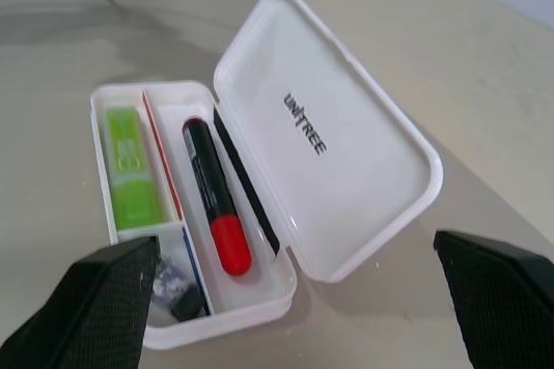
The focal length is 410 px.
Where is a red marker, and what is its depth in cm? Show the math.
Location: (217, 203)
Edges: (202, 201), (229, 193)
Span in pixels = √((229 − 202)² + (201 − 193)²) = 28 px
Physical span ≈ 1.7 cm
Depth = focal length × physical span ÷ span in pixels = 410 × 1.7 ÷ 28 = 24.9 cm
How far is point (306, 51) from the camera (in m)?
0.23
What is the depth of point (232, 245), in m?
0.23
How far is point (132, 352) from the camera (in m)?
0.08
